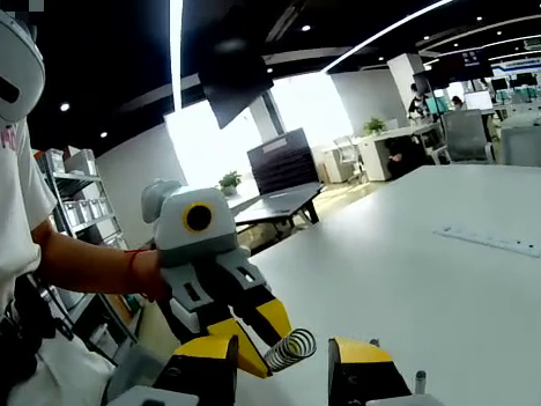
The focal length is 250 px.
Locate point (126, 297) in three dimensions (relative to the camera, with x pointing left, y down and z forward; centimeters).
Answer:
(142.5, 90.2, 198.4)

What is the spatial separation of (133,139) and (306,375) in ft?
14.60

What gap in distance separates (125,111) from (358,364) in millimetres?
4004

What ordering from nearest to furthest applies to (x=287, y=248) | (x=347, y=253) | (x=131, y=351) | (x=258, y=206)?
1. (x=131, y=351)
2. (x=347, y=253)
3. (x=287, y=248)
4. (x=258, y=206)

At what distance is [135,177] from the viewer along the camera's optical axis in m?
3.76

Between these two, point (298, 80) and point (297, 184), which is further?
point (298, 80)

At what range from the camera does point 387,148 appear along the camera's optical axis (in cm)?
357.3

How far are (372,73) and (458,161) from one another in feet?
14.01

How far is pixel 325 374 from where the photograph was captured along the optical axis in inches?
10.87

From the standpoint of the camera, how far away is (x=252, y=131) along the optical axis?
440.4 cm

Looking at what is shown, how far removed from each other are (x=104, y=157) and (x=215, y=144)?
2056 mm

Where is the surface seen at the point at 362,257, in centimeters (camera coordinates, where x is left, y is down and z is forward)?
(-21.9, 12.7, 54.5)

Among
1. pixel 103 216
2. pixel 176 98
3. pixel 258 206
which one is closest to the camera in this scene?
pixel 258 206

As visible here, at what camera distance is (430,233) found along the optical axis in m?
0.51

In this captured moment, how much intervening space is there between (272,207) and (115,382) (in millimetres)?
790

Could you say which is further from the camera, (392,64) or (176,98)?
(392,64)

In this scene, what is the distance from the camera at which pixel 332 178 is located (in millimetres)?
4721

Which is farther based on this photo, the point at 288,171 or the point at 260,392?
the point at 288,171

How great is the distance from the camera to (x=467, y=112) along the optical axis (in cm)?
169.8

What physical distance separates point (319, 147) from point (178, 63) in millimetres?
3205

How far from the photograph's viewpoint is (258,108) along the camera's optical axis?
14.298ft

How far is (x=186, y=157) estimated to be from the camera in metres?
4.05

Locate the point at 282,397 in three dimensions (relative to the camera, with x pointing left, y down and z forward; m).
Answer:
(-0.015, 0.265, 0.259)
